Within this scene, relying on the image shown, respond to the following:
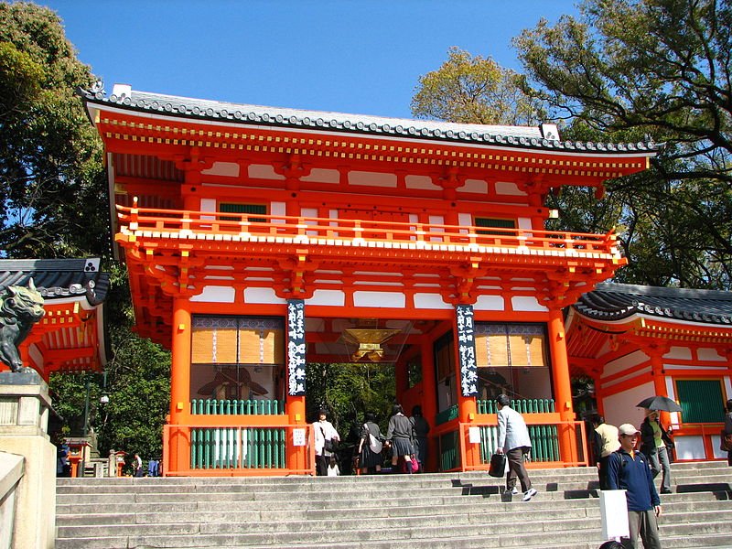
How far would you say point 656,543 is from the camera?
7027 mm

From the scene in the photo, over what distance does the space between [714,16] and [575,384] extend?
14.9 m

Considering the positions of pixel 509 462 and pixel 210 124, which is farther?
pixel 210 124

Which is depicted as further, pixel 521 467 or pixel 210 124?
pixel 210 124

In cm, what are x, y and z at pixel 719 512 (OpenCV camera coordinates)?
(524, 353, 1048)

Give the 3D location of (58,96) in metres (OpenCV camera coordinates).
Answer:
(-10.66, -6.16, 24.50)

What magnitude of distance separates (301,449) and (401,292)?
13.2 feet

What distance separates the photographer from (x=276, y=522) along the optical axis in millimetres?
8969

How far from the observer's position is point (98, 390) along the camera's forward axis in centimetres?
3170

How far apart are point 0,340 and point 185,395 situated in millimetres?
5374

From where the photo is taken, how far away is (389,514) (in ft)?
31.9

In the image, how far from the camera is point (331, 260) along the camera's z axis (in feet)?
47.1

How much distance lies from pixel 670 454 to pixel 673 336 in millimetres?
2620

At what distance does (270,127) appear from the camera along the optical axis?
1401 cm

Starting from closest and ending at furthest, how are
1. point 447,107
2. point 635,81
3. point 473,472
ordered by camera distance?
point 473,472 → point 635,81 → point 447,107

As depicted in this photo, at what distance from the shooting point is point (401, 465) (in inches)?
574

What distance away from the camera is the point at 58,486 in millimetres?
9711

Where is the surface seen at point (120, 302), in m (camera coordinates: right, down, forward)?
(-8.22, 0.93, 23.66)

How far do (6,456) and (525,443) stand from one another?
699cm

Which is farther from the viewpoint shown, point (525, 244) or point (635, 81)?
point (635, 81)

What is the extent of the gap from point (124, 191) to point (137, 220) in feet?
9.48

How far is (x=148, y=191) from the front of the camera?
16.1 meters

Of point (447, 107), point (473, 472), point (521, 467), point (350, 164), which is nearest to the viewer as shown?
point (521, 467)
